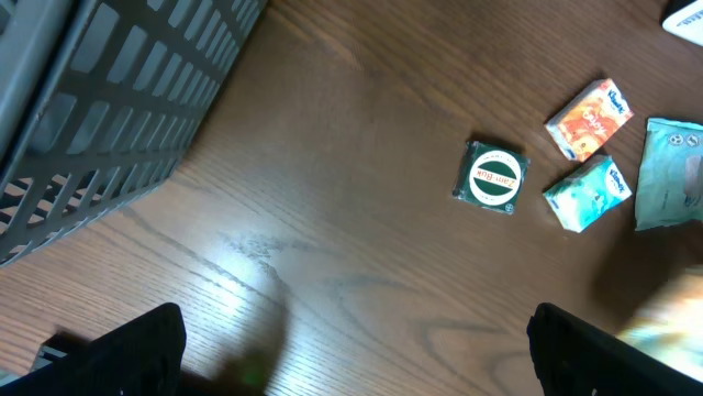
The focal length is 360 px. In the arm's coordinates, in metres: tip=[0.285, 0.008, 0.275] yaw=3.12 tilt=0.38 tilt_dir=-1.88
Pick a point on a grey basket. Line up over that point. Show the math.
Grey basket: at (135, 56)
Where the gripper would land: (322, 205)
Error right in the picture ≈ -0.091 m
Error up in the picture ≈ 0.091 m
Picture right, in the arm's axes = (cos(yaw), sin(yaw)) = (cos(3.12), sin(3.12)) = (-1.000, 0.022)
Picture up, in the arm's axes = (-sin(yaw), cos(yaw)) = (-0.022, -1.000)
Move = error right × picture right + error up × picture up = -0.091 × (-1.000, 0.022) + 0.091 × (-0.022, -1.000) = (0.089, -0.093) m
Goal = tip + move = (0.285, 0.008) + (0.089, -0.093) = (0.374, -0.085) m
Distance to move = √(0.089² + (-0.093)²) = 0.129 m
Already lined up (within 0.02 m)? 0.129 ≥ 0.02, so no
